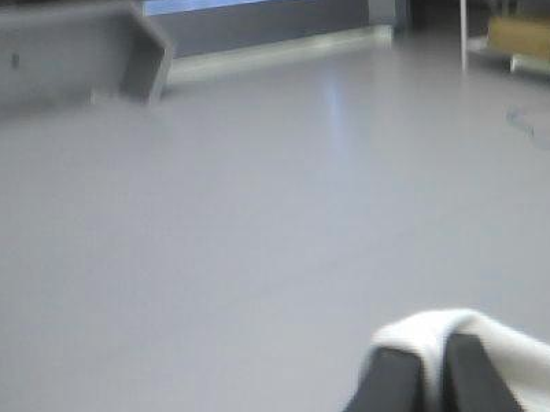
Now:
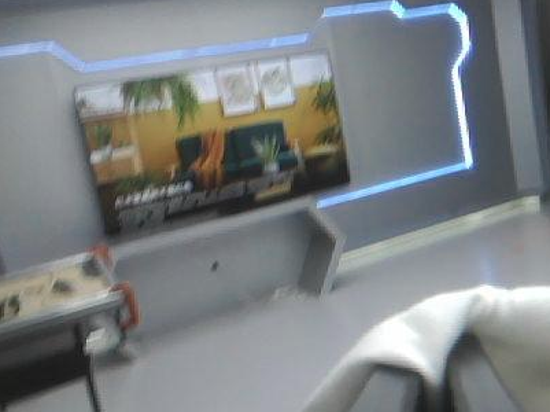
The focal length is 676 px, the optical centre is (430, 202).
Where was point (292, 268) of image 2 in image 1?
[112, 72]
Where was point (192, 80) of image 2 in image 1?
out of view
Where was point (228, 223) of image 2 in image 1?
[29, 14]
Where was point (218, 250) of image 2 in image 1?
[19, 43]
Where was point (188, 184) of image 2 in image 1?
out of view
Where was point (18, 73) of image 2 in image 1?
out of view
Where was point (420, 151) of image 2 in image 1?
out of view
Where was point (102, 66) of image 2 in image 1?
out of view
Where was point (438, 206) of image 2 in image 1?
[284, 25]
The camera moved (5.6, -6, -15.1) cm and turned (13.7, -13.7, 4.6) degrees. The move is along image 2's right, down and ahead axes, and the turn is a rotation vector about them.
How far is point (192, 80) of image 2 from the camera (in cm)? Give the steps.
In image 1: out of view, so can't triangulate
Depth by eye ≈ 501.7 cm
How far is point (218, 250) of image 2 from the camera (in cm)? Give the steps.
In image 1: (19, 43)
Lens distortion: too large to triangulate
Depth by eye ≈ 516.6 cm
